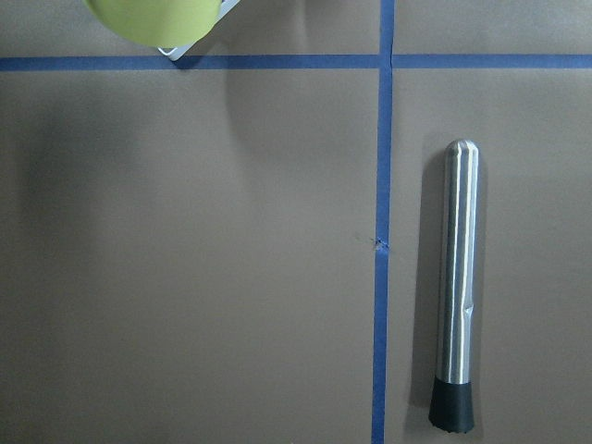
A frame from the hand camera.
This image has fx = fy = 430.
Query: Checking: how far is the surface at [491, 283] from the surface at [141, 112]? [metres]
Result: 0.289m.
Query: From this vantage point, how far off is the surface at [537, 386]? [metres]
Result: 0.329m.
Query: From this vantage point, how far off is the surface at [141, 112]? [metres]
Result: 0.316m.
